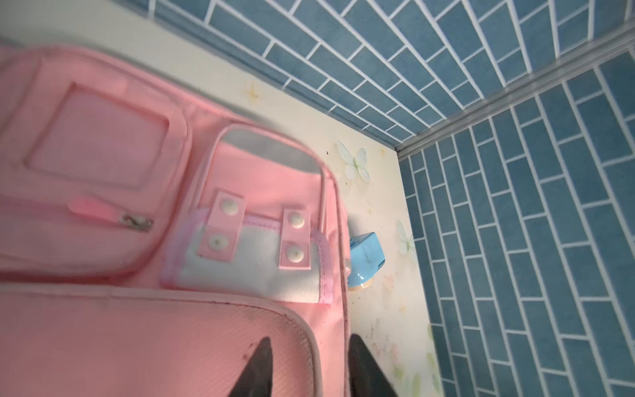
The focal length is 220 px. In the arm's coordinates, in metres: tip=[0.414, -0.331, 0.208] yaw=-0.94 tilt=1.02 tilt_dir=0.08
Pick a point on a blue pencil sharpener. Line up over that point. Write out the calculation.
Blue pencil sharpener: at (367, 254)
Going straight down, the gripper lands at: (185, 321)
Gap right in the picture ≈ 0.235 m
Gap up in the picture ≈ 0.082 m
Picture right, in the arm's axes = (cos(yaw), sin(yaw)) = (cos(-0.94), sin(-0.94)) = (0.590, -0.808)
Picture up, in the arm's axes = (-sin(yaw), cos(yaw)) = (0.808, 0.590)
Move = gap right × picture right + gap up × picture up = 0.235 × (0.590, -0.808) + 0.082 × (0.808, 0.590) = (0.205, -0.141) m
Target = tip + move = (0.414, -0.331) + (0.205, -0.141) = (0.619, -0.472) m
Length of the move = √(0.205² + (-0.141)²) = 0.249 m
Lined up before the move (within 0.02 m)? 0.249 ≥ 0.02, so no
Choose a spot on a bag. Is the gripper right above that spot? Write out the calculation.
Bag: at (155, 196)
Going straight down, the gripper lands at: (185, 321)
Gap right in the picture ≈ -0.054 m
Gap up in the picture ≈ 0.101 m
Picture right, in the arm's axes = (cos(yaw), sin(yaw)) = (cos(-0.94), sin(-0.94)) = (0.590, -0.808)
Picture up, in the arm's axes = (-sin(yaw), cos(yaw)) = (0.808, 0.590)
Move = gap right × picture right + gap up × picture up = -0.054 × (0.590, -0.808) + 0.101 × (0.808, 0.590) = (0.050, 0.103) m
Target = tip + move = (0.414, -0.331) + (0.050, 0.103) = (0.464, -0.228) m
Length of the move = √(0.050² + 0.103²) = 0.114 m
Lined up (within 0.02 m)? 0.114 ≥ 0.02, so no
